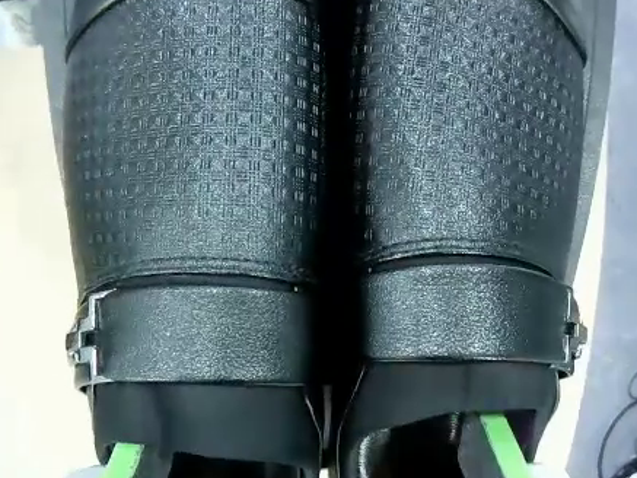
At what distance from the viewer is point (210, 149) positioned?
0.11 meters

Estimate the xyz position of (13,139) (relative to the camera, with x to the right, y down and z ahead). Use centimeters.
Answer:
(-17.9, -6.1, 27.2)

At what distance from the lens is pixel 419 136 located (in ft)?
0.39

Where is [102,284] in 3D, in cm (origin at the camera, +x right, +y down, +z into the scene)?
(-4.8, 1.0, 11.1)

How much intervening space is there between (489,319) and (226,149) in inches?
2.65

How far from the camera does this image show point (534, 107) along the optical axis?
0.12 meters

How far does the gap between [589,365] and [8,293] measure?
4.603 ft

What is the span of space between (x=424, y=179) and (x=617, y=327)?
1423mm

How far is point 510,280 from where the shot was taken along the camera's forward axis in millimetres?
113

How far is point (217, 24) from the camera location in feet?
0.35

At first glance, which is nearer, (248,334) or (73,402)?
(248,334)

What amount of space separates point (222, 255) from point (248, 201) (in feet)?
0.04

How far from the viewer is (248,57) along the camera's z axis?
110mm

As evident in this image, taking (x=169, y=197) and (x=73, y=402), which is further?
(x=73, y=402)

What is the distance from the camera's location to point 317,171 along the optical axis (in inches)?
4.81

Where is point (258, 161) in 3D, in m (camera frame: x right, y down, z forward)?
(-0.013, -0.017, 0.111)

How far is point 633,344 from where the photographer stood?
128.6 centimetres

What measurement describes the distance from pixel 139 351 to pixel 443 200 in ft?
0.24

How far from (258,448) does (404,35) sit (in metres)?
0.10

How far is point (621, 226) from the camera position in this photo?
1.22 metres
